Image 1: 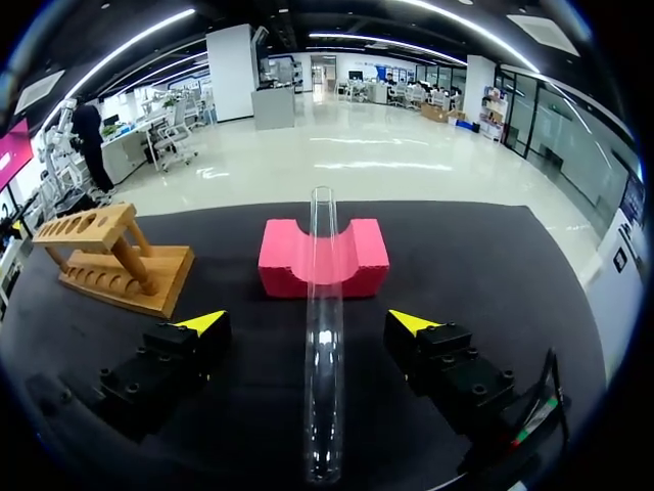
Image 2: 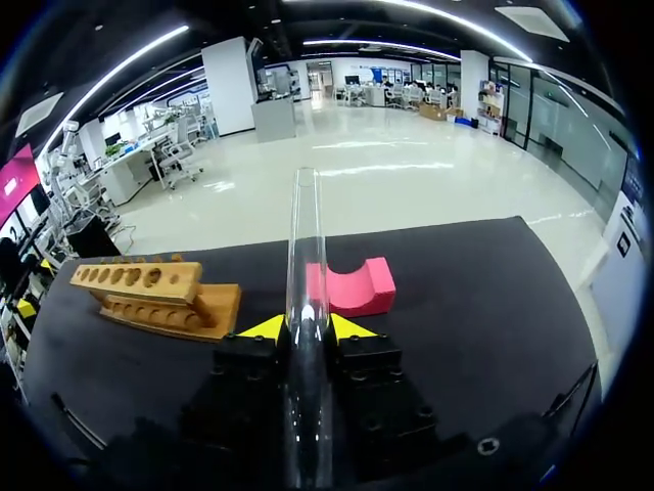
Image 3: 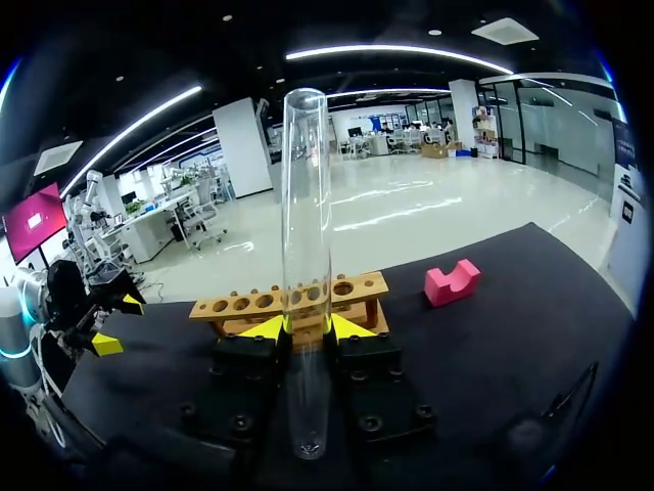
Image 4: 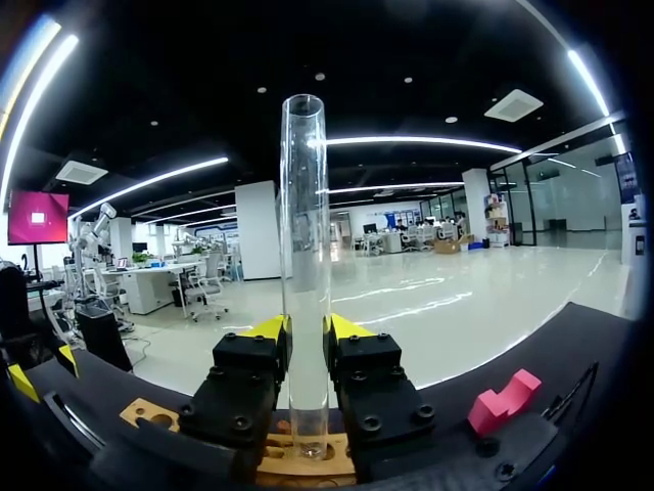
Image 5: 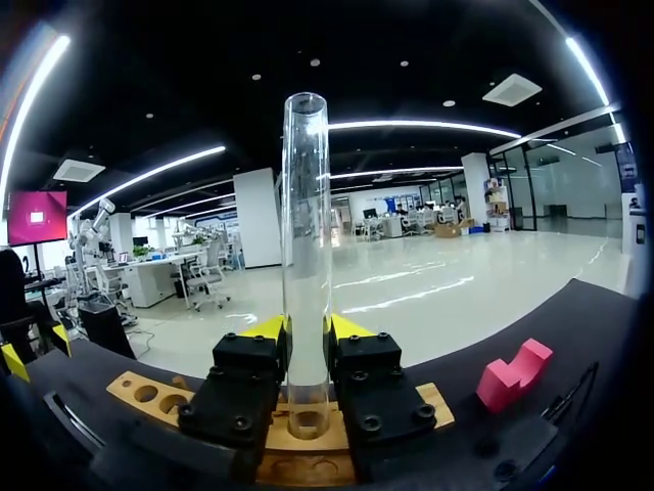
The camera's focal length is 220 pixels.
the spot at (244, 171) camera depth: 486 centimetres
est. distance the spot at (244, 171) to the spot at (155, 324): 393 centimetres
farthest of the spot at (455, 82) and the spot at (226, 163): The spot at (226, 163)
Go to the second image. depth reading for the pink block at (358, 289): 19 centimetres
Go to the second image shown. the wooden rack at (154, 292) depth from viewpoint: 13 centimetres
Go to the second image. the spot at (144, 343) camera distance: 18 centimetres
